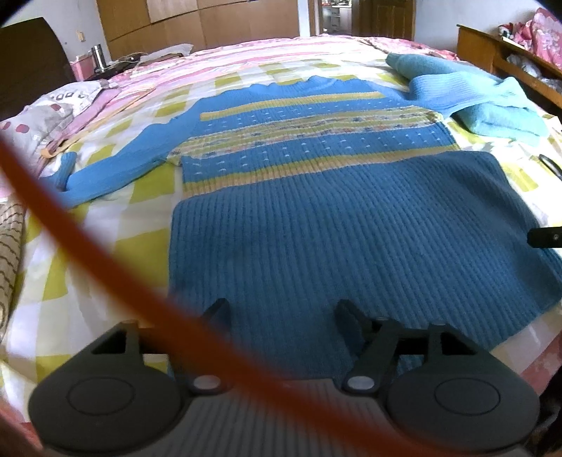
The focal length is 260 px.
The point at (268, 49) is at a depth of 744 mm.
Taking depth into account, the point at (199, 94) and the point at (268, 49) are 518 mm apart.
Going straight from the point at (419, 167) to the point at (189, 420) covers 267 mm.
Comparing the point at (290, 184) and the point at (189, 420), the more distant object is the point at (290, 184).
Of the point at (117, 61) and the point at (283, 171), the one in front from the camera's view is the point at (283, 171).
Between the point at (199, 94) and the point at (419, 167), the nearer to the camera turns out to be the point at (419, 167).
